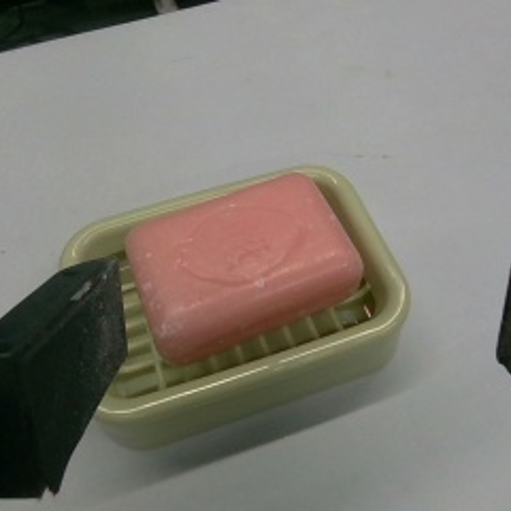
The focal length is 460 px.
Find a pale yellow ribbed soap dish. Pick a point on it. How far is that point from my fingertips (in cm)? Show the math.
Where the fingertips would meet: at (305, 286), depth ≈ 11.4 cm
Pale yellow ribbed soap dish: at (386, 320), depth ≈ 16.0 cm
Ahead = object depth - fingertip depth = 16.0 - 11.4 = 4.6 cm
Right of the fingertips ≈ 3.2 cm
Down from the fingertips ≈ 1.5 cm
Total distance = sqrt(ahead^2 + right^2 + down^2) = sqrt(4.6^2 + 3.2^2 + 1.5^2) = 5.8 cm
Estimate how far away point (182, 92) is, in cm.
27.8
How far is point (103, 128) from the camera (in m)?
0.262
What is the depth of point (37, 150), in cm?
25.5
